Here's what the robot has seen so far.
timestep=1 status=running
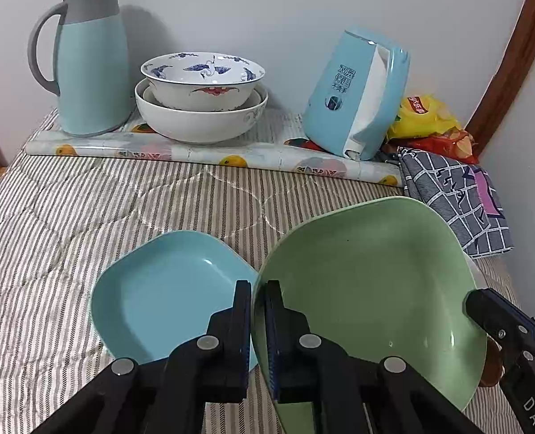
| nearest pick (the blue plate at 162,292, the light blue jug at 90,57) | blue plate |
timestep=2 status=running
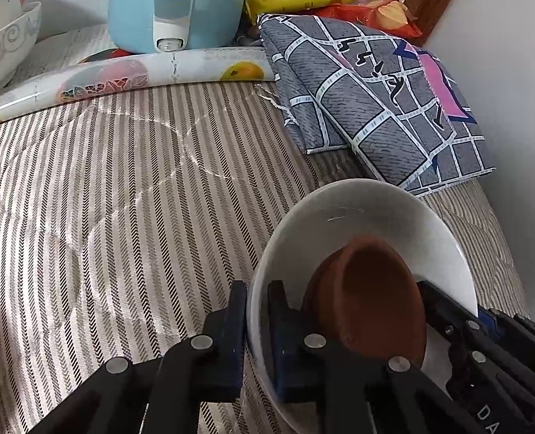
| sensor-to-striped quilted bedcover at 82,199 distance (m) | 0.143 |
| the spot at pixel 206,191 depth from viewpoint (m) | 0.169 |
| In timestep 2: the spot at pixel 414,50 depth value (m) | 0.227 |
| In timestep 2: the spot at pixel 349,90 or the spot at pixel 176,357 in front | spot at pixel 176,357 |
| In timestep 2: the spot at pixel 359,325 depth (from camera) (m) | 0.119 |
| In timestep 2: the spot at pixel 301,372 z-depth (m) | 0.069 |
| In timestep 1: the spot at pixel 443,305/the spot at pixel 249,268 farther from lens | spot at pixel 249,268 |
